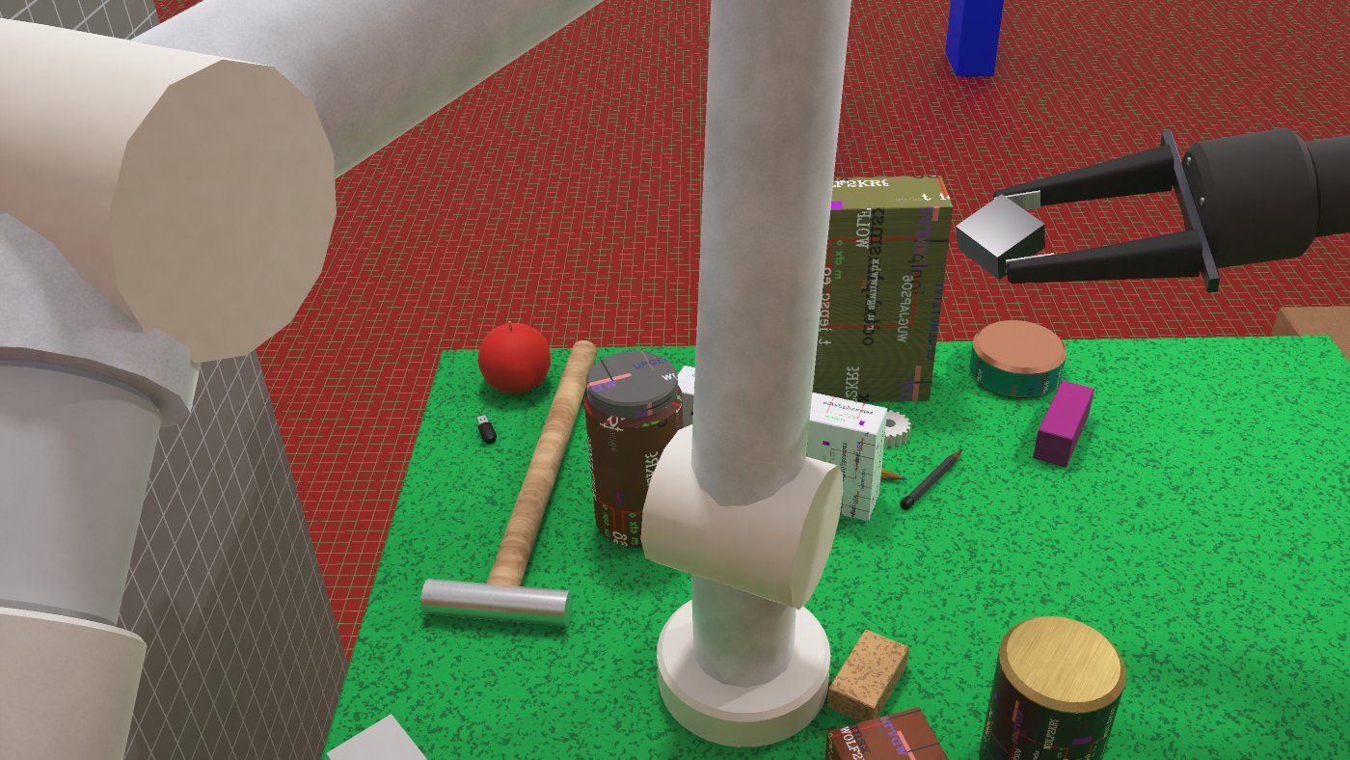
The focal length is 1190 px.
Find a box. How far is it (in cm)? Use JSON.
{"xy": [868, 677], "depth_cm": 82.2}
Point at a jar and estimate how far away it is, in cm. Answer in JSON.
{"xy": [628, 435], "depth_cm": 88.4}
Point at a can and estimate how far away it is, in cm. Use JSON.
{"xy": [1052, 692], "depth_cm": 69.8}
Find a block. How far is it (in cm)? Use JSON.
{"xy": [1064, 423], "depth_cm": 101.9}
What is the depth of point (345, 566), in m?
1.978
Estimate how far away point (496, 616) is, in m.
0.889
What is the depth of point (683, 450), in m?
0.738
